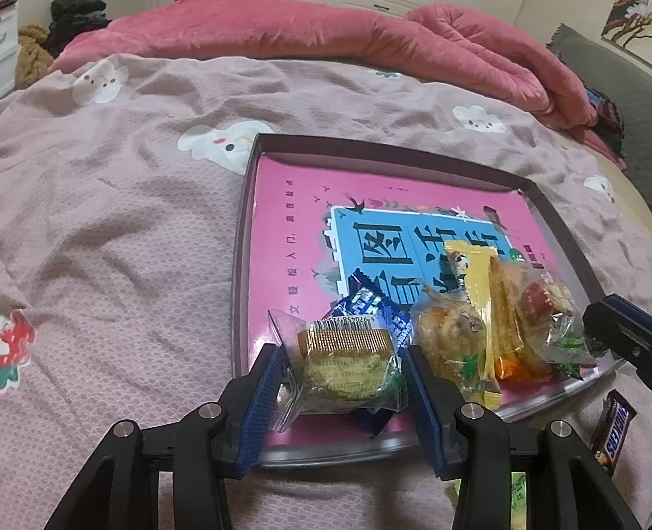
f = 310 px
real distance the point at <464, 454> to the green-wrapped pastry at <346, 365> = 5.2 cm
real distance the point at <124, 185> to the point at <261, 481> = 21.3 cm
real distance the point at <271, 310> to the point at <189, 31> = 54.9 cm
